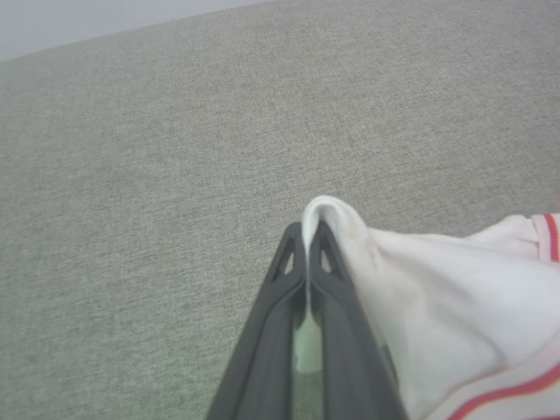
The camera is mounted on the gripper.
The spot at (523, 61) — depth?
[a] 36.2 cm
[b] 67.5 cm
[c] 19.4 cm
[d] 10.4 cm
c

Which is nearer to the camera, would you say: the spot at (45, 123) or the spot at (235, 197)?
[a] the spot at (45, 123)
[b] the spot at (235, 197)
b

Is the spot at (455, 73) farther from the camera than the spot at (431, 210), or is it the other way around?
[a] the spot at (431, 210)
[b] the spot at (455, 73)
b

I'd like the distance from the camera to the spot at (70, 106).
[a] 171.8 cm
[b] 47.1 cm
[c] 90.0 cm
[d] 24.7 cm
d

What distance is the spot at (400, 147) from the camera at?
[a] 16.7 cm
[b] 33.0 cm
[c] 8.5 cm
a

